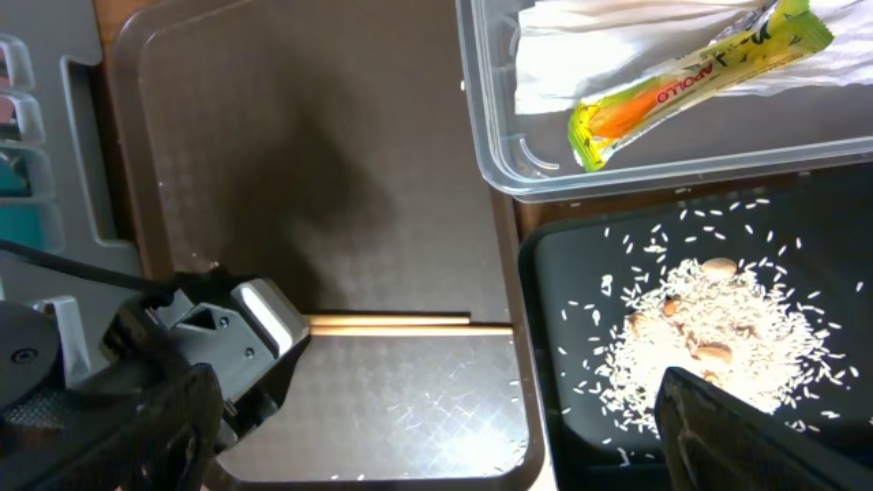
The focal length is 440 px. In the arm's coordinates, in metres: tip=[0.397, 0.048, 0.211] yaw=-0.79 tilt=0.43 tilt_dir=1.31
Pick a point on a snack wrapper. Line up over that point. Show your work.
Snack wrapper: pixel (786, 34)
Where the gripper would land: (504, 278)
Gap right in the picture ~ 0.144 m
Gap up in the picture ~ 0.136 m
Picture right, in the arm's axes = (cos(yaw), sin(yaw)) = (cos(-0.79), sin(-0.79)) = (0.704, -0.710)
Picture up, in the arm's axes = (-sin(yaw), cos(yaw)) = (0.710, 0.704)
Move = gap right * picture right + gap up * picture up = 0.144 * (0.704, -0.710) + 0.136 * (0.710, 0.704) = (0.198, -0.006) m
New position = tip + move = (0.397, 0.048) + (0.198, -0.006) = (0.595, 0.042) m
Length of the move = sqrt(0.198**2 + (-0.006)**2) = 0.198 m
Lined up before the move (within 0.02 m)? 0.198 >= 0.02, so no
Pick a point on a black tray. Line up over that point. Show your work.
Black tray: pixel (820, 212)
Where the gripper would land: (504, 278)
Gap right in the picture ~ 0.182 m
Gap up in the picture ~ 0.046 m
Picture right, in the arm's axes = (cos(yaw), sin(yaw)) = (cos(-0.79), sin(-0.79)) = (0.704, -0.710)
Picture up, in the arm's axes = (-sin(yaw), cos(yaw)) = (0.710, 0.704)
Move = gap right * picture right + gap up * picture up = 0.182 * (0.704, -0.710) + 0.046 * (0.710, 0.704) = (0.161, -0.097) m
New position = tip + move = (0.397, 0.048) + (0.161, -0.097) = (0.558, -0.049) m
Length of the move = sqrt(0.161**2 + (-0.097)**2) = 0.188 m
Lined up before the move (within 0.02 m)? 0.188 >= 0.02, so no
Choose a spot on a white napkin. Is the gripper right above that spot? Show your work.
White napkin: pixel (592, 41)
Where the gripper would land: (504, 278)
Gap right in the picture ~ 0.051 m
Gap up in the picture ~ 0.144 m
Picture right, in the arm's axes = (cos(yaw), sin(yaw)) = (cos(-0.79), sin(-0.79)) = (0.704, -0.710)
Picture up, in the arm's axes = (-sin(yaw), cos(yaw)) = (0.710, 0.704)
Move = gap right * picture right + gap up * picture up = 0.051 * (0.704, -0.710) + 0.144 * (0.710, 0.704) = (0.138, 0.065) m
New position = tip + move = (0.397, 0.048) + (0.138, 0.065) = (0.535, 0.113) m
Length of the move = sqrt(0.138**2 + 0.065**2) = 0.153 m
Lined up (within 0.02 m)? 0.153 >= 0.02, so no
